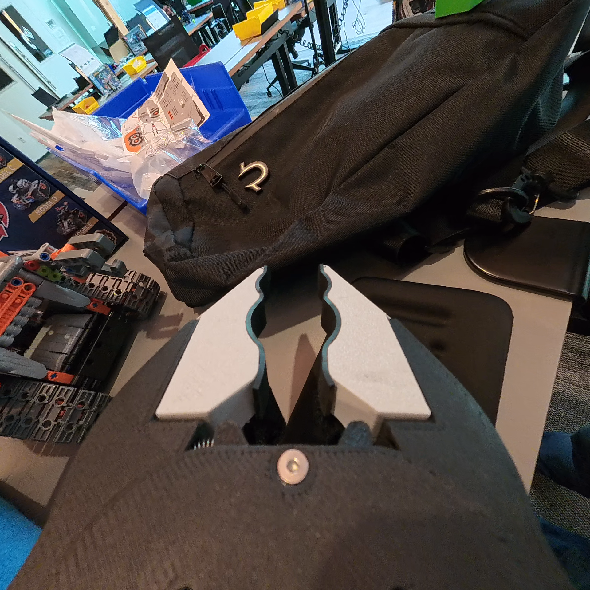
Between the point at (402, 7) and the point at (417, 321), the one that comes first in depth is the point at (417, 321).
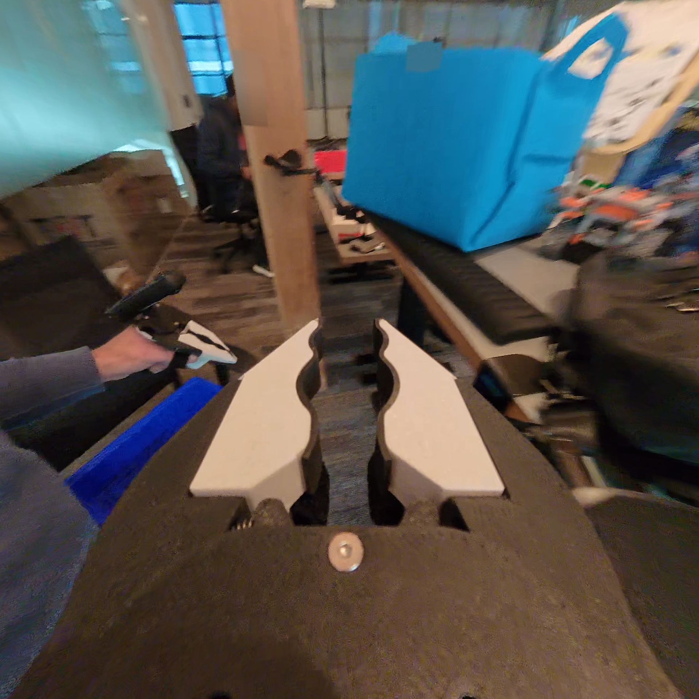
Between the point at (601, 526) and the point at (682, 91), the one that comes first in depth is the point at (601, 526).
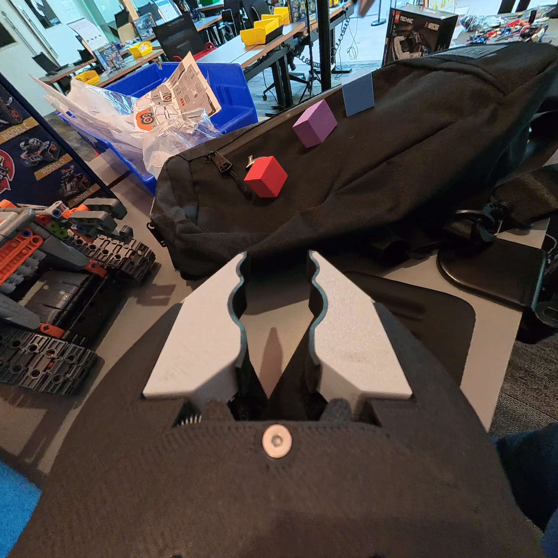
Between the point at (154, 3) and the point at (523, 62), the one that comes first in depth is the point at (523, 62).
